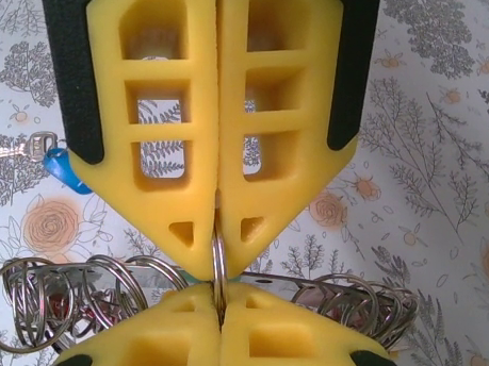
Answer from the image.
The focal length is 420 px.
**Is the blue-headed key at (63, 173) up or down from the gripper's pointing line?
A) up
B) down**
B

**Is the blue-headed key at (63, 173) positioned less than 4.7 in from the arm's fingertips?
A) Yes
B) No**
B

